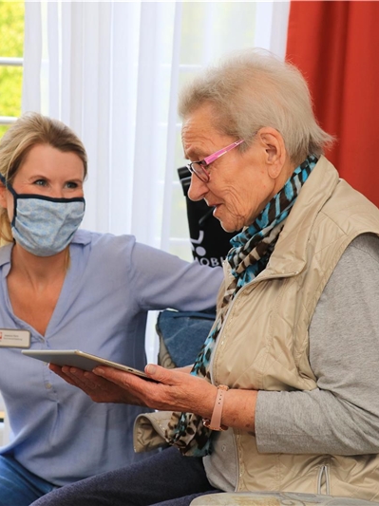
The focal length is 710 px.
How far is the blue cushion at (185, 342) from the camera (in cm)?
183.9
